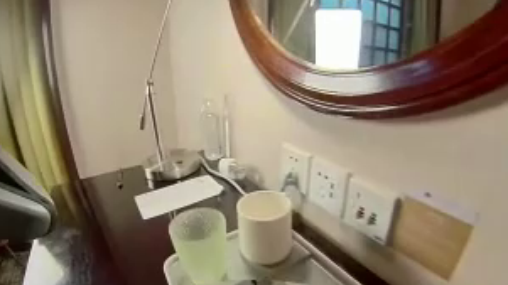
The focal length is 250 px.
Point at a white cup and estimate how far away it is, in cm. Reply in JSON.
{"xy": [262, 225], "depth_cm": 35.2}
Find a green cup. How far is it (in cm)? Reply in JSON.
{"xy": [199, 245], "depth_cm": 31.8}
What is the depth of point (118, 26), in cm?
108.6
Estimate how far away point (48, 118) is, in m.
1.039
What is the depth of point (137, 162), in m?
1.322
